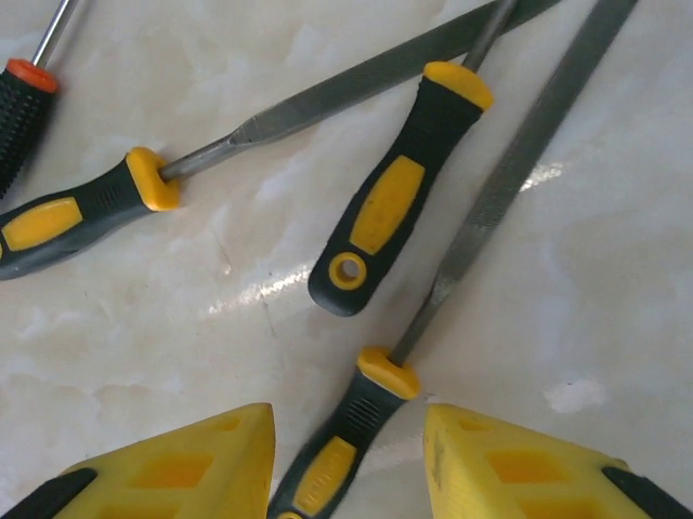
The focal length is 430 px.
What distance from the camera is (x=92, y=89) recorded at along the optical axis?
0.383 ft

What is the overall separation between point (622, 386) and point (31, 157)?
0.171m

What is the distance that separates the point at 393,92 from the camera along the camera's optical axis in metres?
0.104

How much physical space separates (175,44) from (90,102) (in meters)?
0.030

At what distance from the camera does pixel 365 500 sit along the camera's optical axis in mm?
118

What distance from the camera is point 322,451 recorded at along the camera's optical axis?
105mm

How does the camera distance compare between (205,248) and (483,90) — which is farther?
(205,248)

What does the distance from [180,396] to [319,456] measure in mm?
47

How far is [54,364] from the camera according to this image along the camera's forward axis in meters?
0.130

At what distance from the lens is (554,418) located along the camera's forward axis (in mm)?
107

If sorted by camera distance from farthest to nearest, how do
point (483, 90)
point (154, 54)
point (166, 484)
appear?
1. point (154, 54)
2. point (483, 90)
3. point (166, 484)

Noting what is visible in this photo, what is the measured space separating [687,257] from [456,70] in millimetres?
68

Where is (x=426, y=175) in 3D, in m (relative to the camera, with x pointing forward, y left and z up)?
(0.093, -0.017, 0.019)

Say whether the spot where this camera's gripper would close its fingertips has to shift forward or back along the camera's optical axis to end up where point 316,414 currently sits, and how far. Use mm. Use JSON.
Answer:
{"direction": "forward", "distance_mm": 24}

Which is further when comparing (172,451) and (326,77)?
(326,77)

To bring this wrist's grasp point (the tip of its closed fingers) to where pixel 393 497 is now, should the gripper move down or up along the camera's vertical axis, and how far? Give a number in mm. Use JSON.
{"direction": "down", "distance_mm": 29}

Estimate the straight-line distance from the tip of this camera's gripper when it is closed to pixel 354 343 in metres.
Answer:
0.024

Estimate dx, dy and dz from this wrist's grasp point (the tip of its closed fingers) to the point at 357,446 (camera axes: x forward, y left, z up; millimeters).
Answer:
(11, -2, -10)

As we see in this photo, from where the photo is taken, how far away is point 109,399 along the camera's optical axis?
0.128 metres

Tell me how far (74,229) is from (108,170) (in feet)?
0.058

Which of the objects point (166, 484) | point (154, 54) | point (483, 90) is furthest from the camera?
point (154, 54)

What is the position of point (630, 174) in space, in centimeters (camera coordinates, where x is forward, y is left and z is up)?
(9.7, -6.5, 2.1)

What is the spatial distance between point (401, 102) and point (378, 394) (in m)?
0.071

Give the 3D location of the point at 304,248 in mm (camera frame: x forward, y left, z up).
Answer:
(112, 11, 4)

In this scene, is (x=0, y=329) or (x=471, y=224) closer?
(x=471, y=224)

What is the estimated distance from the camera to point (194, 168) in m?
0.113

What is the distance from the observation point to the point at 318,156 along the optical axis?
10.8cm
